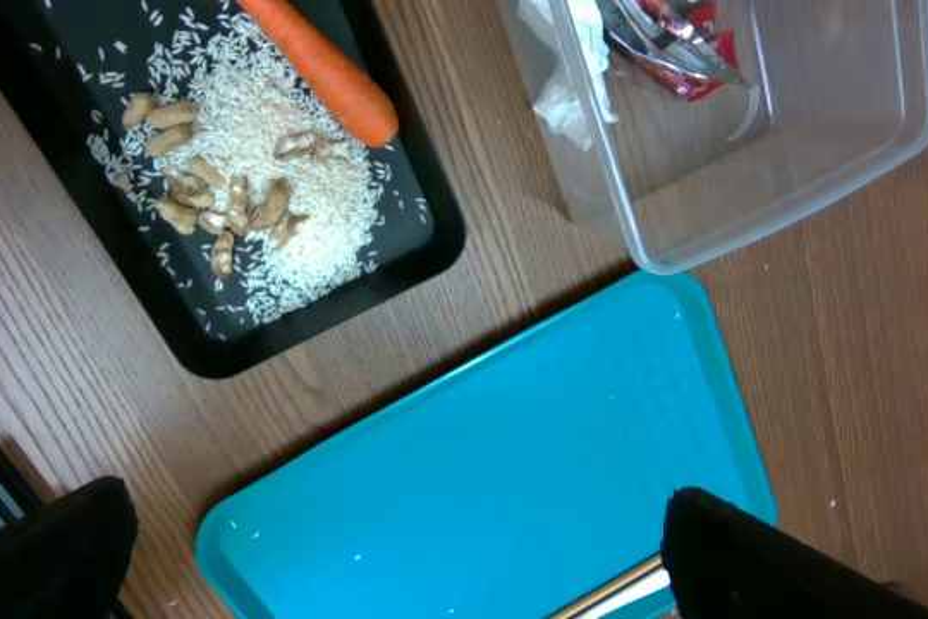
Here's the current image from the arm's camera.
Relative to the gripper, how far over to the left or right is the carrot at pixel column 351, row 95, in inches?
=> 1.1 inches left
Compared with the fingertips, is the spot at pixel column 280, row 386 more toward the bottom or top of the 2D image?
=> top
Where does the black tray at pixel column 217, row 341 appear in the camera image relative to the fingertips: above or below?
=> above
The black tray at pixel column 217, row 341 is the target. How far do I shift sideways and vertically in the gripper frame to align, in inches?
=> 4.7 inches left, 4.1 inches down
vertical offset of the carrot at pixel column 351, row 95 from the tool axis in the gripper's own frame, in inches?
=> 1.7 inches up
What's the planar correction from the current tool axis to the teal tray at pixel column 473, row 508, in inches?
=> 2.2 inches right, 10.0 inches down
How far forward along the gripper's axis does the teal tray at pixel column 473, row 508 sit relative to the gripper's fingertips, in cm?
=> 25.0 centimeters
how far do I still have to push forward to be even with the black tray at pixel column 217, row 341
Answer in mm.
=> 243 millimeters
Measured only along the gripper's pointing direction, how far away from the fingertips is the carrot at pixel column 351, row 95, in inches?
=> 10.2 inches
